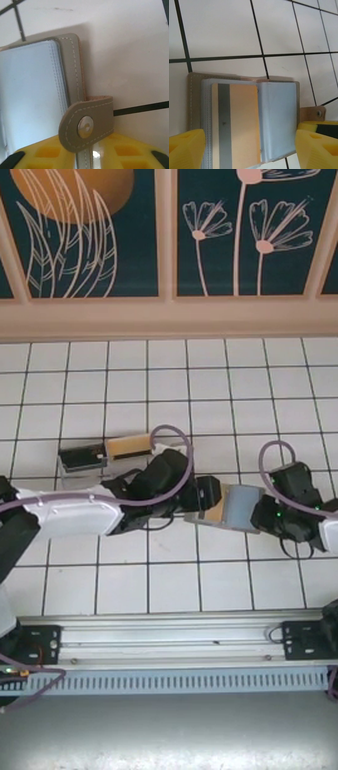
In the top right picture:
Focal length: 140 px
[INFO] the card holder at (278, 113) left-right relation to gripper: Right
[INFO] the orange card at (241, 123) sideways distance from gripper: Left by 0.8 centimeters
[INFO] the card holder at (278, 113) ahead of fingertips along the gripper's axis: 7.7 centimeters
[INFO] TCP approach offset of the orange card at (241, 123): 4.2 centimeters
